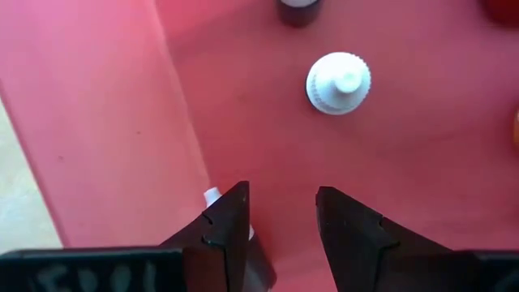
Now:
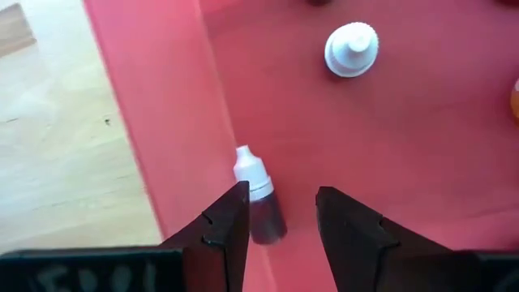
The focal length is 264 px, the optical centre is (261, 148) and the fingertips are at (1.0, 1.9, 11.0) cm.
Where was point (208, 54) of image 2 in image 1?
[173, 83]
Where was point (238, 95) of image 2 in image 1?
[210, 130]
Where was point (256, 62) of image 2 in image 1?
[229, 93]
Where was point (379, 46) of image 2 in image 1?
[371, 82]
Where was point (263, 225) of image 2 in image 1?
[246, 275]
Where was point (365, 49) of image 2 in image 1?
[355, 90]
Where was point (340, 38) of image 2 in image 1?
[324, 73]
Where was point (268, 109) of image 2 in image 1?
[245, 145]
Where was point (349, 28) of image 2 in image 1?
[335, 62]
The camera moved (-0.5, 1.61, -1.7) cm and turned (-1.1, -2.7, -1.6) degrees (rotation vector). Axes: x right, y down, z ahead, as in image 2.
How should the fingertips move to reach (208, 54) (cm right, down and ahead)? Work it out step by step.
Same point in image 1: (173, 83)
Lens distortion: small
Corrected for the turn = (173, 83) rotated by (1.1, 2.7, 1.6) degrees = (188, 76)
Shift in y = 76 - 54 = 22 px
Pixels from centre = 76 - 148 = -72 px
Depth = (focal length * move down - pixels from centre * move ahead) / shift = (264 * 1.61 - (-72) * (-1.7)) / 22 = (425.04 - 122.4) / 22 = 302.64 / 22 = 13.8 cm
Right of the camera = (x - centre x) * depth / focal length = (208 - 261) * 13.8 / 264 = -2.8 cm
Down from the camera = (y - centre y) * depth / focal length = (54 - 148) * 13.8 / 264 = -4.9 cm
From the fingertips = (right, down, depth) - fingertips = (-2.8, -4.9, 13.8) - (1.0, 1.9, 11.0) = (-3.8, -6.8, 2.8) cm
Would closing now pinch that exact spot? no
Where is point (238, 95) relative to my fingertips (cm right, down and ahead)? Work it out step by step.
Same point in image 1: (210, 130)
Lens distortion: small
Corrected for the turn = (210, 130) rotated by (1.1, 2.7, 1.6) degrees = (223, 124)
Shift in y = 124 - 95 = 29 px
Pixels from centre = 124 - 148 = -24 px
Depth = (focal length * move down - pixels from centre * move ahead) / shift = (264 * 1.61 - (-24) * (-1.7)) / 29 = (425.04 - 40.8) / 29 = 384.24 / 29 = 13.2 cm
Right of the camera = (x - centre x) * depth / focal length = (238 - 261) * 13.2 / 264 = -1.1 cm
Down from the camera = (y - centre y) * depth / focal length = (95 - 148) * 13.2 / 264 = -2.6 cm
From the fingertips = (right, down, depth) - fingertips = (-1.1, -2.6, 13.2) - (1.0, 1.9, 11.0) = (-2.1, -4.5, 2.2) cm
Would closing now pinch that exact spot? no
